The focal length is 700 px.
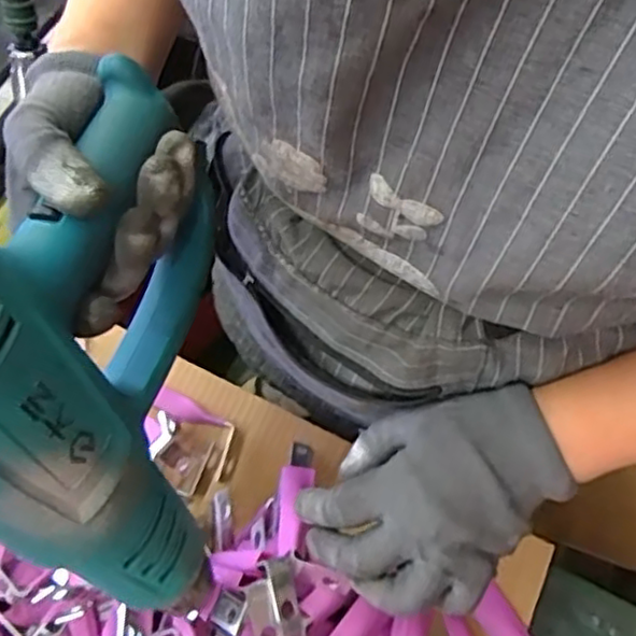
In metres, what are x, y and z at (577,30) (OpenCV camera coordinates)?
(0.071, -0.079, 0.186)

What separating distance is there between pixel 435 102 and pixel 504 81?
25 mm

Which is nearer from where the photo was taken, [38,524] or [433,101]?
[433,101]

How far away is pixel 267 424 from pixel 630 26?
1.282 feet

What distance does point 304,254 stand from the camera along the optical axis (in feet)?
1.209

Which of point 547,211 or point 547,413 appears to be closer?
point 547,211

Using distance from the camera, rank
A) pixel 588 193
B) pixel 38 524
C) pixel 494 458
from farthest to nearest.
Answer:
pixel 494 458 > pixel 38 524 > pixel 588 193

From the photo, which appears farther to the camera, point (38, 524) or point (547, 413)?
point (547, 413)

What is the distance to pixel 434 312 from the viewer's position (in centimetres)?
35.7

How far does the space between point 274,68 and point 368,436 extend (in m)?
0.239

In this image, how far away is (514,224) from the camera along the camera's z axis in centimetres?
23.7

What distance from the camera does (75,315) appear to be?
0.304 meters

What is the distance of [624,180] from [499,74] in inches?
1.89

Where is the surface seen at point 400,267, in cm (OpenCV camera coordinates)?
(3.6, -2.3, 30.3)

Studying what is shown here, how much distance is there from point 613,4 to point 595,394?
8.97 inches

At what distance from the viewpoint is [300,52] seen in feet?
0.702

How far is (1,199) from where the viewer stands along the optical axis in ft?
2.211

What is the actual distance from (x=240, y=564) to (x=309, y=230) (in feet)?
0.648

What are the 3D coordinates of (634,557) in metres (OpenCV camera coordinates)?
(0.279, 0.208, 0.647)

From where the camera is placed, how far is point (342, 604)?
43.4 cm

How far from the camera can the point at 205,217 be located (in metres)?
0.360

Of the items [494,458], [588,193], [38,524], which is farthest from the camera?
[494,458]

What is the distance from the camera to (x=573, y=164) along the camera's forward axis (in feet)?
0.691
